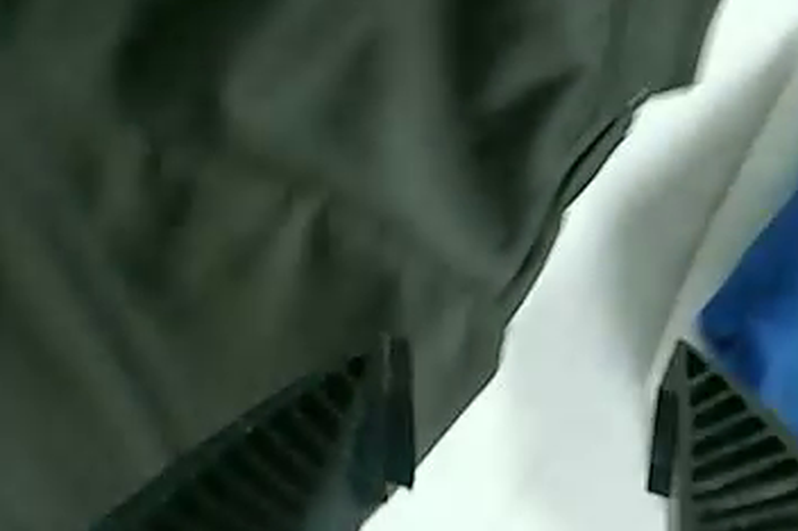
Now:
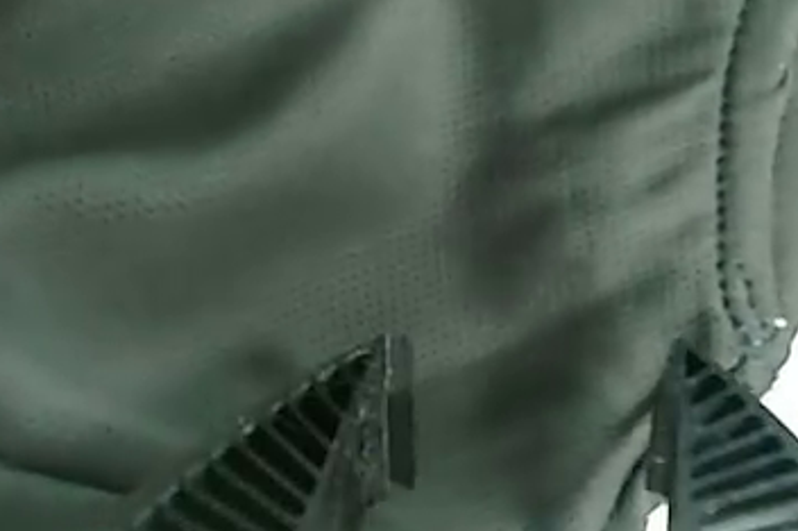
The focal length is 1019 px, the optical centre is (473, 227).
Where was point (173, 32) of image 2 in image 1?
out of view
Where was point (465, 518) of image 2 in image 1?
[376, 172]
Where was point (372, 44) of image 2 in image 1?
out of view
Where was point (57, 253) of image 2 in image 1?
out of view
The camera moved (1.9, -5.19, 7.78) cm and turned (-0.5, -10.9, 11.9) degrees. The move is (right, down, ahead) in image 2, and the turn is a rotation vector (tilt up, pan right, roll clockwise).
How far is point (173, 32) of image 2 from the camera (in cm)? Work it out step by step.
Match in image 1: out of view, so can't triangulate
Depth by eye ≈ 13.5 cm
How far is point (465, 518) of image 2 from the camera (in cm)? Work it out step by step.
Match in image 1: (376, 172)
Lens distortion: small
With the camera's turn undone = (376, 172) rotated by (0.5, 10.9, -11.9) degrees = (559, 164)
Shift in y = 164 - 518 = -354 px
Pixels from centre = 164 - 227 = -63 px
Depth = (focal length × move down - pixels from centre × move ahead) / shift = (1019 × (-5.19) - (-63) × 7.78) / (-354) = (-5288.61 - (-490.14)) / (-354) = -4798.47 / (-354) = 13.6 cm
